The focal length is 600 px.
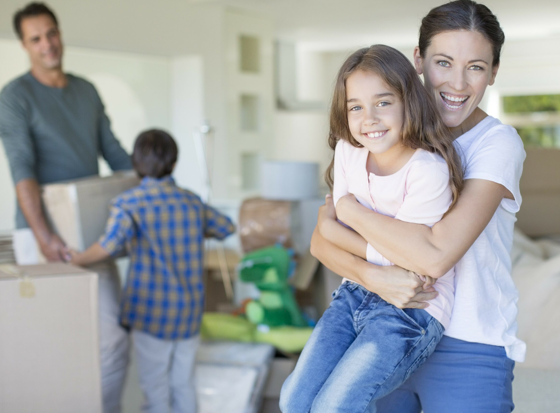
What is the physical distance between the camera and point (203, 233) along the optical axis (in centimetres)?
237

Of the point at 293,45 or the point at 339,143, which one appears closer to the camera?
the point at 339,143

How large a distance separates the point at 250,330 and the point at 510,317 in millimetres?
1777

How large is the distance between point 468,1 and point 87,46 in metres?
4.49

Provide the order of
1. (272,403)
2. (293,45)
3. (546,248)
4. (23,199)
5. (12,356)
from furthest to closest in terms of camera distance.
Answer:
(293,45) > (546,248) > (272,403) > (23,199) > (12,356)

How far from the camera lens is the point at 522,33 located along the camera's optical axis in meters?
8.16

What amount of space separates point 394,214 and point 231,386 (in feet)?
5.38

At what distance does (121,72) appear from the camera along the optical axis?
18.5ft

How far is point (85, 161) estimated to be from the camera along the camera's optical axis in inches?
91.5

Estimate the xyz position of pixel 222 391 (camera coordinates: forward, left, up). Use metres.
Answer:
(2.50, 0.24, -0.76)

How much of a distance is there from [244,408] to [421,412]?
118 centimetres

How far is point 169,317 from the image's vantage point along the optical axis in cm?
224

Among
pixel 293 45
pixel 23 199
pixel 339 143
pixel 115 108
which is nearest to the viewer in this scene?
pixel 339 143

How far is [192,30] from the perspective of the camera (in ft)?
19.5

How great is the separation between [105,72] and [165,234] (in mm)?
3740

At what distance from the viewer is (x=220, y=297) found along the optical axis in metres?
3.79

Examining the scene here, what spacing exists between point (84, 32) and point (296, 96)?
3812 millimetres

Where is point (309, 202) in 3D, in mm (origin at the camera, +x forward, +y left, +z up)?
(3075, -149, 19)

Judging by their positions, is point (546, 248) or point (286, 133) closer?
point (546, 248)

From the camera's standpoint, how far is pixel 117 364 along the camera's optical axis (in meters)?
2.32

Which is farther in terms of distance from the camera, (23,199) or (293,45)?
(293,45)

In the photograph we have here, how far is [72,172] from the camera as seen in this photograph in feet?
7.53

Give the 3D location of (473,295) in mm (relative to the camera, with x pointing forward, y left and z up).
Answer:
(1010, -324, -148)
